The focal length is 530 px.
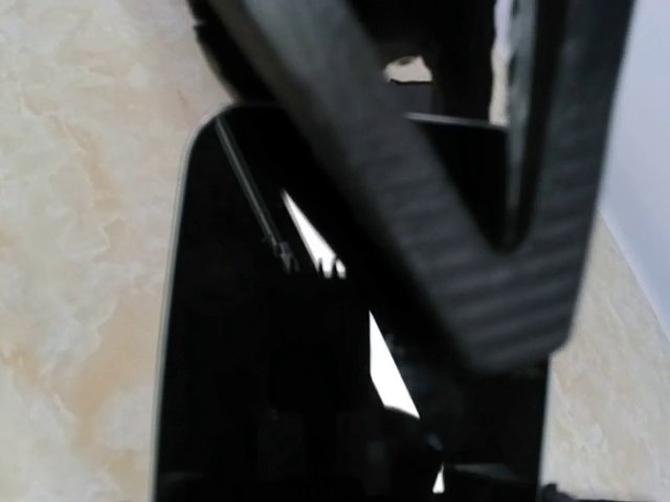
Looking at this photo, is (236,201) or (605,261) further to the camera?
(605,261)

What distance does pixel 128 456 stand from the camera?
190mm

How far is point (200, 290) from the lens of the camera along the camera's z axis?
0.09m

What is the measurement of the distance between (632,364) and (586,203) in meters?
0.44

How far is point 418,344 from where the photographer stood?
3.59 inches

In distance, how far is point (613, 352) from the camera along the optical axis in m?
0.41

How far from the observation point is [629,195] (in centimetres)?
52.6

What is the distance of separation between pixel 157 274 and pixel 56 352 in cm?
5.7

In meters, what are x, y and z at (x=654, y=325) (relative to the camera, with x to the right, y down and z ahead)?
(0.323, 0.074, 0.480)

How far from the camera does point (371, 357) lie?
9.0cm

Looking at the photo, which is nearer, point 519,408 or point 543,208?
point 543,208

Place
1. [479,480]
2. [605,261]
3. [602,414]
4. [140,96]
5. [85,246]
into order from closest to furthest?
[479,480] → [85,246] → [140,96] → [602,414] → [605,261]

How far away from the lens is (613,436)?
0.36 metres

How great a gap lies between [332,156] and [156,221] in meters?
0.20

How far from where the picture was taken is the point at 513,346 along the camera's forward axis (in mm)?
66

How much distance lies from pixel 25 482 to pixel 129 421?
45 mm

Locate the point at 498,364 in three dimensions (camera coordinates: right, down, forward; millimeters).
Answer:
(22, 15, 66)

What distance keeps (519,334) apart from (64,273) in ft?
0.64

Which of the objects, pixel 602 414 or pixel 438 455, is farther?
pixel 602 414

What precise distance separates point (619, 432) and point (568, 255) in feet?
1.27

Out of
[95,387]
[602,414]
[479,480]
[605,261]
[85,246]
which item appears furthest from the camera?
[605,261]

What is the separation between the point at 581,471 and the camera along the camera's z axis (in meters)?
0.33

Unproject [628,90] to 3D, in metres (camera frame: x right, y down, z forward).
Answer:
(0.312, -0.168, 0.502)
